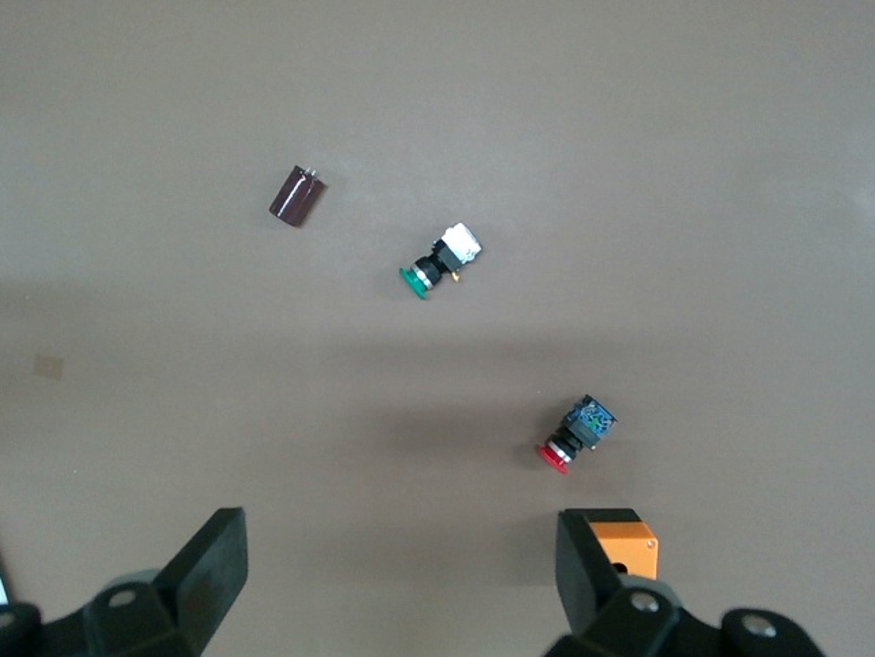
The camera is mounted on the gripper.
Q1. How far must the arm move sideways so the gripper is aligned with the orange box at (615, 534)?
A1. Maybe 0.186m to the right.

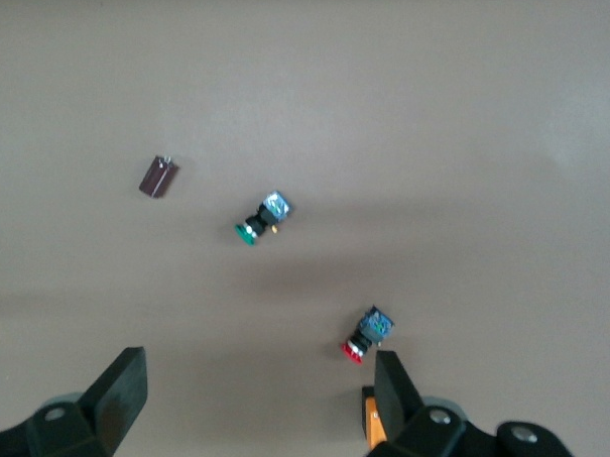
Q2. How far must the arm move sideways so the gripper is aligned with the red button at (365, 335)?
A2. Maybe 0.120m to the right.

